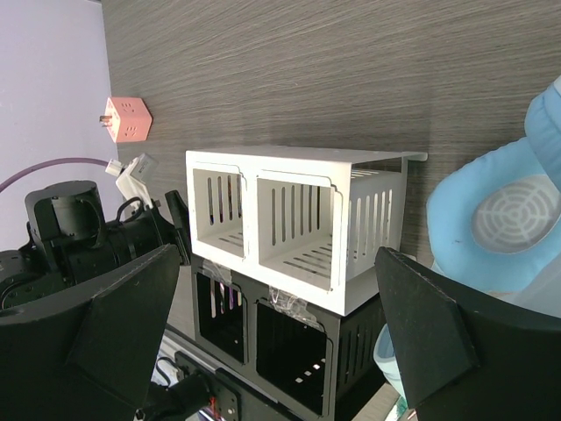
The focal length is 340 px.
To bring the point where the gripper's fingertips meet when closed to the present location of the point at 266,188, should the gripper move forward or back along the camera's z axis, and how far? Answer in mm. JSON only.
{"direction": "forward", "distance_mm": 136}

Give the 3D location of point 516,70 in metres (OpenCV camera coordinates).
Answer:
(0.176, -0.104, 0.254)

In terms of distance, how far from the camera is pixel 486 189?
0.23m

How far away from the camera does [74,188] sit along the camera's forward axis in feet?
1.24

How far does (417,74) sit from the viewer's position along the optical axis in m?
0.30

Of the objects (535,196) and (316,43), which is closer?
(535,196)

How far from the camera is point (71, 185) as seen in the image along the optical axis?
38.4 centimetres

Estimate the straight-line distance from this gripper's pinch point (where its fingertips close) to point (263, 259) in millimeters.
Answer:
148

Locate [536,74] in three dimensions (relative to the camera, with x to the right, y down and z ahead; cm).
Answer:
(18.5, -9.9, 24.7)

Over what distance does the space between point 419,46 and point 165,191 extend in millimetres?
492

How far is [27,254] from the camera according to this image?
0.37 meters

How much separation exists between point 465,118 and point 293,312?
213mm

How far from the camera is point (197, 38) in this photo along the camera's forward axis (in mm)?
502

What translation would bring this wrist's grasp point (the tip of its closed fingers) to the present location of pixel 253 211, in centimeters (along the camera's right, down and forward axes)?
(-2.0, -1.7, 13.5)

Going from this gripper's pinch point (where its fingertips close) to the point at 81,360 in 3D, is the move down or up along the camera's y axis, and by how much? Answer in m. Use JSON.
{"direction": "down", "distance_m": 0.017}

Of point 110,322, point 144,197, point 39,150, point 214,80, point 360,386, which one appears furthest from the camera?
point 39,150

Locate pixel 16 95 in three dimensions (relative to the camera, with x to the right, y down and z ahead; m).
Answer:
(-0.492, -0.213, 0.629)

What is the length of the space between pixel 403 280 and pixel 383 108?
25.2cm

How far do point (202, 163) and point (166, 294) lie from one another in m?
0.21

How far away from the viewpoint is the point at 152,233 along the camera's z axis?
44.3cm

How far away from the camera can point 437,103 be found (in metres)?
0.29

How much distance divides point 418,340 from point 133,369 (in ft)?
0.29

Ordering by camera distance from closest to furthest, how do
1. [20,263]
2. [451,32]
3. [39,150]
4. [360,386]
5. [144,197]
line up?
[451,32] < [360,386] < [20,263] < [144,197] < [39,150]

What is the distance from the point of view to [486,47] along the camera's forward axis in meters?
0.27

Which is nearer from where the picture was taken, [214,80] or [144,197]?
[144,197]

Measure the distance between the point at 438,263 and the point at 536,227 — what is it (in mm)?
68

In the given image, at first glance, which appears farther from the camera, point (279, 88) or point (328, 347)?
point (279, 88)
